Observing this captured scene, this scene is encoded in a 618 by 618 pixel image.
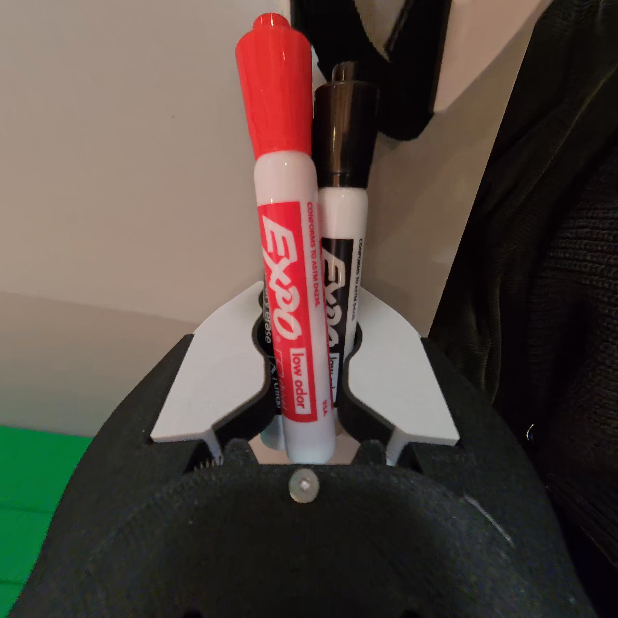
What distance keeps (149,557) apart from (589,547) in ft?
1.061

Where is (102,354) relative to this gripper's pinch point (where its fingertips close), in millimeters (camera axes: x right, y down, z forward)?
(-122, 36, 10)

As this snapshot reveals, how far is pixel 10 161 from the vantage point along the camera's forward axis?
12.8 centimetres

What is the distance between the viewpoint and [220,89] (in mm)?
122

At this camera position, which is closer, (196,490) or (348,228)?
(196,490)

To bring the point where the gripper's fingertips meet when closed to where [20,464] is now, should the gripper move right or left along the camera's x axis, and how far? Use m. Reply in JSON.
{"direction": "left", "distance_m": 0.154}

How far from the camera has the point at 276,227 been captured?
6.7 cm

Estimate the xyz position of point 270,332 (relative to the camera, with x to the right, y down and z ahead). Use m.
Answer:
(-0.014, 0.008, 0.093)

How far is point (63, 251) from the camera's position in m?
0.140

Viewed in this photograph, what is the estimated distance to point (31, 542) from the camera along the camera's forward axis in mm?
105

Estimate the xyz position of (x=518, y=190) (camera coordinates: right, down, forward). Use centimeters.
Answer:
(14.8, -8.4, 18.2)

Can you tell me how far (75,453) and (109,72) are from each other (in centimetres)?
20.1

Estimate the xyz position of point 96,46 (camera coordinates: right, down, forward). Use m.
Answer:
(-0.096, -0.119, 0.117)

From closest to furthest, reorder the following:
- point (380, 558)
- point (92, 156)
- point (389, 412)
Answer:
point (380, 558)
point (389, 412)
point (92, 156)

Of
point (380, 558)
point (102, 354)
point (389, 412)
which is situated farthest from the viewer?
point (102, 354)

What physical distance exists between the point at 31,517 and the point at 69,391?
6.7 centimetres

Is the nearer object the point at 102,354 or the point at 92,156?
the point at 92,156

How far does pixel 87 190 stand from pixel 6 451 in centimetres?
15.2

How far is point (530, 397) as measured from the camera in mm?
206

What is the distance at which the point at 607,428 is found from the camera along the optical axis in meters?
0.160

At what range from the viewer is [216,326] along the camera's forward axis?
0.099 metres

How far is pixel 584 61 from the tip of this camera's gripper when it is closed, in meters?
0.230

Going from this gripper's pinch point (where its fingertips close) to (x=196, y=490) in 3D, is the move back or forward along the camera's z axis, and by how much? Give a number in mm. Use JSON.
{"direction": "back", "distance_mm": 95}

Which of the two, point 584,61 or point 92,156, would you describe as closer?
point 92,156

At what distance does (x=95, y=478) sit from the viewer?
5.4cm

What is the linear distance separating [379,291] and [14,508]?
0.203 meters

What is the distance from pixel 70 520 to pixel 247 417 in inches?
1.43
